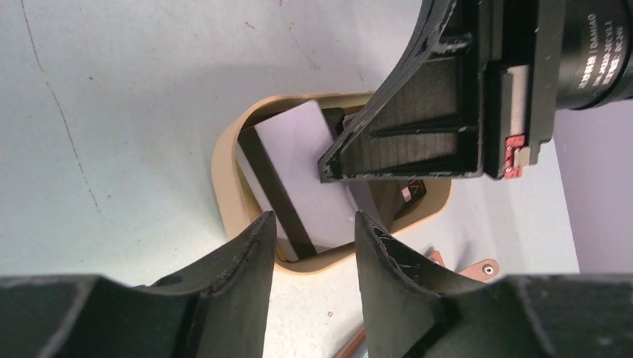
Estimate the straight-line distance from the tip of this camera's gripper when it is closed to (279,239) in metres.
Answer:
0.051

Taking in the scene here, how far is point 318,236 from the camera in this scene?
19.3 cm

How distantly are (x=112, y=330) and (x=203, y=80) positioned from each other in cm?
18.6

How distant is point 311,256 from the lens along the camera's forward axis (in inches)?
7.61

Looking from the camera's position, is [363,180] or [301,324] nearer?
[363,180]

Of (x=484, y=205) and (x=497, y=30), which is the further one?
(x=484, y=205)

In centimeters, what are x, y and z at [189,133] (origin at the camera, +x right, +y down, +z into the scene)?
(-7.6, -2.8, 18.8)

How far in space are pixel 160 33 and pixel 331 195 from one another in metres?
0.138

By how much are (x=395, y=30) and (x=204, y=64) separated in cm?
20.5

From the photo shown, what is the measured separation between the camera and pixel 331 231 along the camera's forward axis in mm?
193

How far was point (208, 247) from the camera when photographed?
187 mm

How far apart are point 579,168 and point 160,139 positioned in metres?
0.683

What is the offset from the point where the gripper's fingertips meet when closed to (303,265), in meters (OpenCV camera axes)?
(-0.007, 0.030, 0.030)

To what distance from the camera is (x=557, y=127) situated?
586mm

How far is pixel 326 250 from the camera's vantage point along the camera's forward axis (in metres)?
0.196

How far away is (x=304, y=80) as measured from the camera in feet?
0.800

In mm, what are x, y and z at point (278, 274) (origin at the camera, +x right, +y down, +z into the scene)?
(-26, 62, 210)

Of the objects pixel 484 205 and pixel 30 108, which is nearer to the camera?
pixel 30 108

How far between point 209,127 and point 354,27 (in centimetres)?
16.9

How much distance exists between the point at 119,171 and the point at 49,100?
4.4 centimetres

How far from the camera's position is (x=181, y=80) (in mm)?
190

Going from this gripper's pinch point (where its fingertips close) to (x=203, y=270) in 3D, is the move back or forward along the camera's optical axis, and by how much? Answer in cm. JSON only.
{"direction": "back", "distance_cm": 6.9}

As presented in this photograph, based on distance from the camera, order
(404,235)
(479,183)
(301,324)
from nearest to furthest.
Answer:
(301,324) → (404,235) → (479,183)

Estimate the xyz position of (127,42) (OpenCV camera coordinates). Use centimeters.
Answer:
(-10.5, -7.6, 17.5)

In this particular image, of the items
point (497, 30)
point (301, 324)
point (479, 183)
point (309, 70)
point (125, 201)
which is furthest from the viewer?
point (479, 183)

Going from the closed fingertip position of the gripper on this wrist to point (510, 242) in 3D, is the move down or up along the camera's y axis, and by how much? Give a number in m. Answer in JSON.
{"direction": "down", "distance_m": 0.062}

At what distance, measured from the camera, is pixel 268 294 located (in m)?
0.120
